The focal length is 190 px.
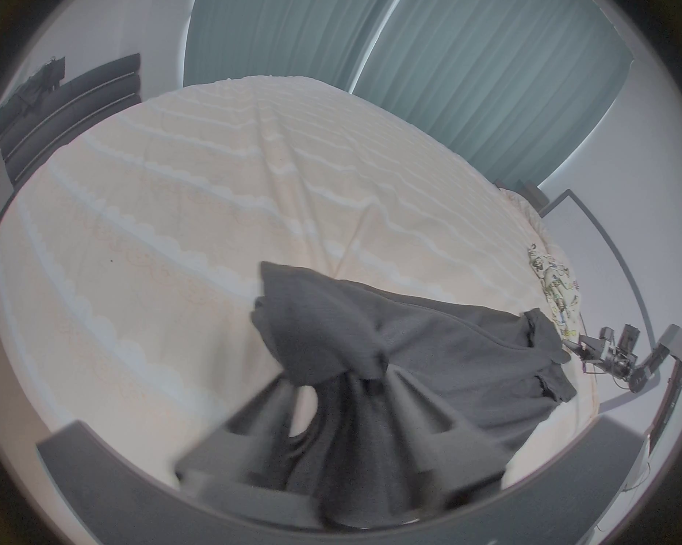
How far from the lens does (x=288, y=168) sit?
214mm

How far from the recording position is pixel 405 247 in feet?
0.73

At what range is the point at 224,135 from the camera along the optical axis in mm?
214

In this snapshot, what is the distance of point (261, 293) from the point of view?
0.424 ft

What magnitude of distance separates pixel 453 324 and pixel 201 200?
27.2 cm

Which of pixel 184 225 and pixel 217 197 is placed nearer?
pixel 184 225

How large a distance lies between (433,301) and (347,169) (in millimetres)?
223

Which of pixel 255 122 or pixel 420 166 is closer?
pixel 255 122

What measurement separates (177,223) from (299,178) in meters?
0.14

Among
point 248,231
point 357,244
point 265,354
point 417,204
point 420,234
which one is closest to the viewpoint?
point 265,354

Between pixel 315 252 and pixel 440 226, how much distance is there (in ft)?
0.77

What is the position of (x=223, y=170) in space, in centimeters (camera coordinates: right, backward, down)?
(-13.4, -17.8, -11.7)

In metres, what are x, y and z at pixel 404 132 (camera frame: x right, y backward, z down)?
(0.262, -0.644, -0.575)

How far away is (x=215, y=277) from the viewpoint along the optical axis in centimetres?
12.1

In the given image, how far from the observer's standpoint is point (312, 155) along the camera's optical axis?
258 millimetres

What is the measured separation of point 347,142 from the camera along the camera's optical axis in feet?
1.11

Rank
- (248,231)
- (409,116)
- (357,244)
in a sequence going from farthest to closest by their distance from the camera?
1. (409,116)
2. (357,244)
3. (248,231)

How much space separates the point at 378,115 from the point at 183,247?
0.88 metres

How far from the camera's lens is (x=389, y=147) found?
1.388 feet

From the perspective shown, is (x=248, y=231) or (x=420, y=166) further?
(x=420, y=166)

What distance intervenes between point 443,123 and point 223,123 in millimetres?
1556

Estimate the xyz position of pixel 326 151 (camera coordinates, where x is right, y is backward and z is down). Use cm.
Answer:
(-2.4, -28.0, -20.0)

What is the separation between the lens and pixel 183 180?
0.495 feet
